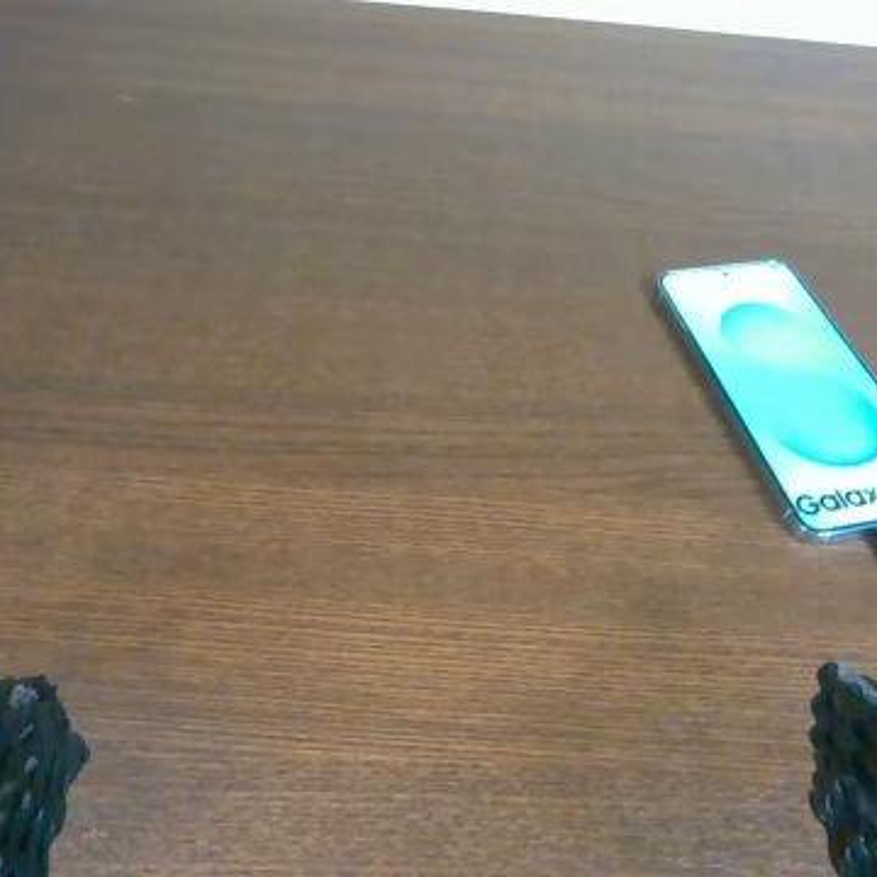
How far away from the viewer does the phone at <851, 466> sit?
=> Around 12.0 inches.
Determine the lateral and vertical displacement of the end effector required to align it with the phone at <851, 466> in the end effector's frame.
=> Right by 6.1 inches and down by 2.8 inches.
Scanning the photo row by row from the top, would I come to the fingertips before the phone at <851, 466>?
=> No.
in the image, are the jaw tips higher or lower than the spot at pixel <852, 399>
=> Lower.
